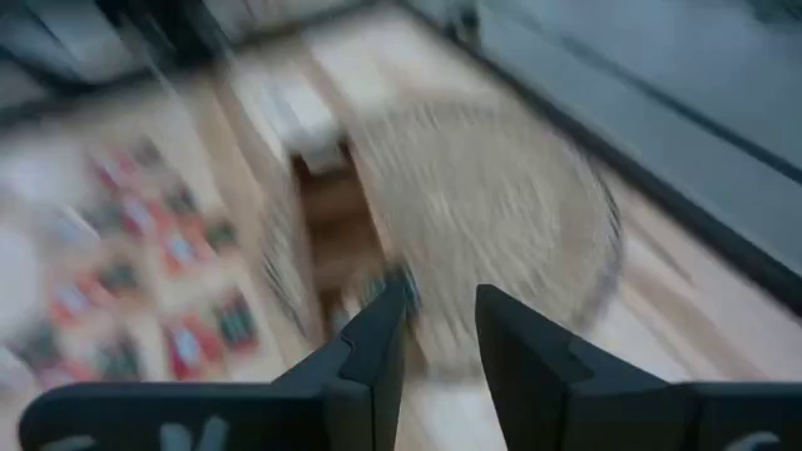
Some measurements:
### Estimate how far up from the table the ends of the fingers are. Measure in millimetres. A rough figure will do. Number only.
243

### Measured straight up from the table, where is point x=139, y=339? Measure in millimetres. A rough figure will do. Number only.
0

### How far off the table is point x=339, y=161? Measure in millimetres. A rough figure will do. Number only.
40

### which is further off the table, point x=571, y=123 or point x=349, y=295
point x=349, y=295

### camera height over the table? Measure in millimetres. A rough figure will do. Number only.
342

